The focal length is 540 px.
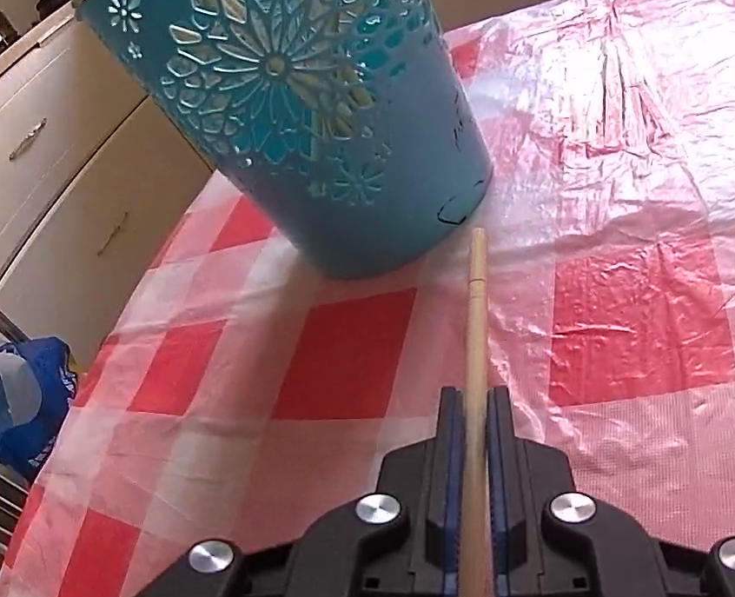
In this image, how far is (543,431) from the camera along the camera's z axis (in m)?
0.138

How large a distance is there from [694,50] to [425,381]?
0.675ft

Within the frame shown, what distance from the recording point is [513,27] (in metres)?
0.320

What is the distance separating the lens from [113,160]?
50.02 inches

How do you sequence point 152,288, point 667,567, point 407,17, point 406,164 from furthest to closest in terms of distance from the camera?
1. point 152,288
2. point 406,164
3. point 407,17
4. point 667,567

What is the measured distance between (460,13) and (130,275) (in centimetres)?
100.5

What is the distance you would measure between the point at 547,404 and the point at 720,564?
89 mm

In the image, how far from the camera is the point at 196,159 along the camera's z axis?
59.12 inches

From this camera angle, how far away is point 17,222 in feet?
3.407

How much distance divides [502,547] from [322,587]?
2.8 cm

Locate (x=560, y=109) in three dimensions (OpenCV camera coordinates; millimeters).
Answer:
(90, -91, 232)

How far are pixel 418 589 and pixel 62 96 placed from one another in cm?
144.1

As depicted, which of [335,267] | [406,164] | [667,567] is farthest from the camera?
[335,267]

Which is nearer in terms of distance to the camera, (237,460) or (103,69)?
(237,460)

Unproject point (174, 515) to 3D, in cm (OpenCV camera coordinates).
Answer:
(-8.2, 8.8, 19.7)

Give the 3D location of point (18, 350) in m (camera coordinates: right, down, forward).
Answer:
(-0.531, 0.081, 0.675)

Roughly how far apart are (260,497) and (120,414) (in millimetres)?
131

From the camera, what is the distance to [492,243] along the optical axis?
19.9 centimetres

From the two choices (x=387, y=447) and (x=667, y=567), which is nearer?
(x=667, y=567)

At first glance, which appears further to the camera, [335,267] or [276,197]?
[335,267]

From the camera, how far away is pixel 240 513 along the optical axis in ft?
0.592

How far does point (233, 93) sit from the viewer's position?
162mm

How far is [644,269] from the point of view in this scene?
0.500 ft
